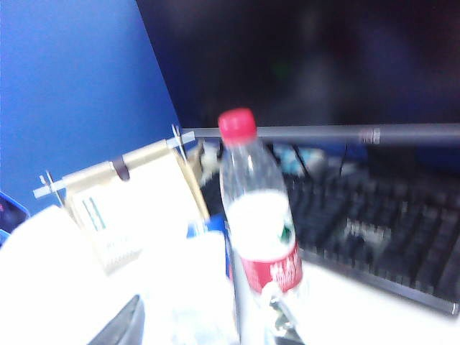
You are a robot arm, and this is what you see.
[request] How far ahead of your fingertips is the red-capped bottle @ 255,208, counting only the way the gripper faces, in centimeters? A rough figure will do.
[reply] Approx. 17 cm
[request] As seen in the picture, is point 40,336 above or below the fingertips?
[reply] Below
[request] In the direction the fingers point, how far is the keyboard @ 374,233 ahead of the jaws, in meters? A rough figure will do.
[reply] Approx. 0.23 m
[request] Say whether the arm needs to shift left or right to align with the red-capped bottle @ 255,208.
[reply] Right
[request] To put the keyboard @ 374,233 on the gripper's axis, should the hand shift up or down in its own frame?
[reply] Down
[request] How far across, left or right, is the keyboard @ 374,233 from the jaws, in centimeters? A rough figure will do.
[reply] 17 cm right
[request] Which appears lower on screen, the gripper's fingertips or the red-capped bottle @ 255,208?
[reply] The gripper's fingertips
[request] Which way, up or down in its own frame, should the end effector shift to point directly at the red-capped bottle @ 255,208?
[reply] Down
